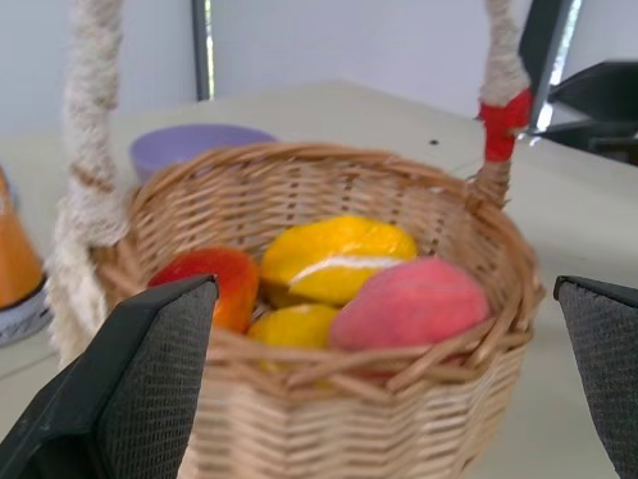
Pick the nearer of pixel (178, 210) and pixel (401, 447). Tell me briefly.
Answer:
Closer: pixel (401, 447)
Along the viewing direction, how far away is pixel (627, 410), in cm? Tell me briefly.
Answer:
Estimated at 7.6 cm.
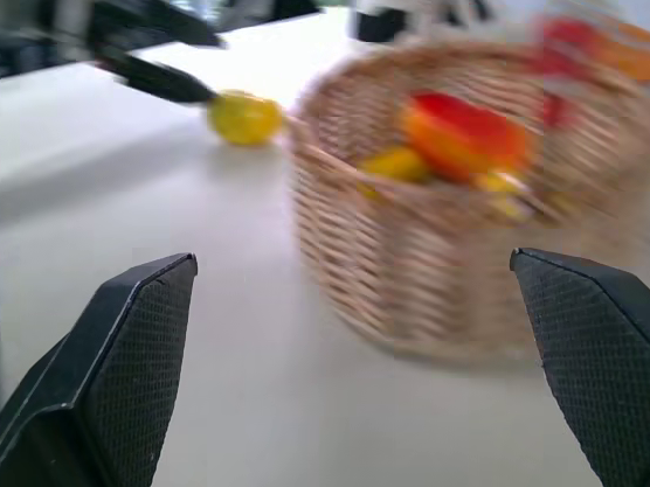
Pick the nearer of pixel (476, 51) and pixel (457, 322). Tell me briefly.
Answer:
Closer: pixel (457, 322)
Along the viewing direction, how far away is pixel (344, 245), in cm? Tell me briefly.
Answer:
Estimated at 21.0 cm.
